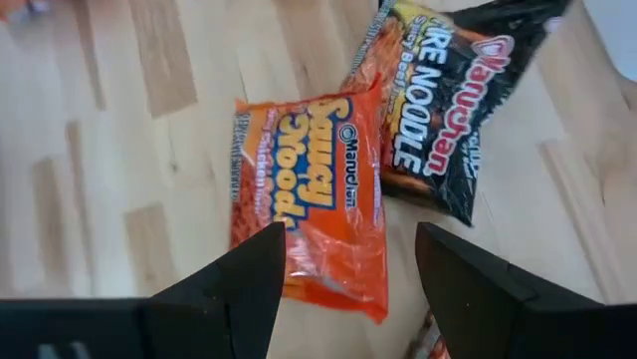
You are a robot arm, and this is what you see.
the spot at pixel (241, 296) camera depth (m) ... 0.065
the spot at pixel (263, 134) camera depth (m) ... 0.224
the spot at pixel (156, 113) camera depth (m) ... 0.289
the spot at pixel (455, 236) camera depth (m) ... 0.092
the spot at pixel (157, 15) camera depth (m) ... 0.303
the spot at pixel (489, 151) camera depth (m) ... 0.239
the spot at pixel (309, 103) z-depth (m) ... 0.213
the spot at pixel (455, 236) → the spot at pixel (489, 151) length (m) ... 0.175
